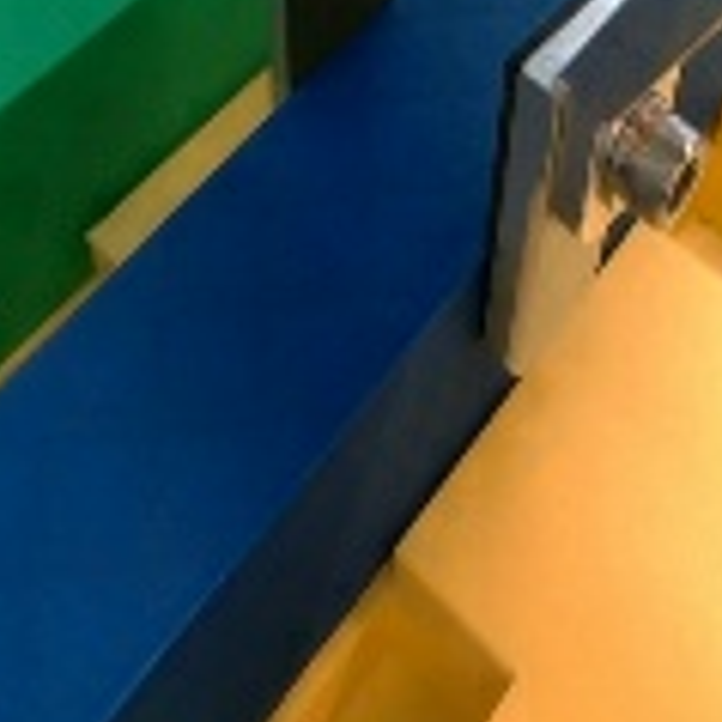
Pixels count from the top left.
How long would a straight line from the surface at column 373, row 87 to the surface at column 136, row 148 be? 5.4cm
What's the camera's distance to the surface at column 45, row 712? 9.7cm
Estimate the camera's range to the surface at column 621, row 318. 16.4cm
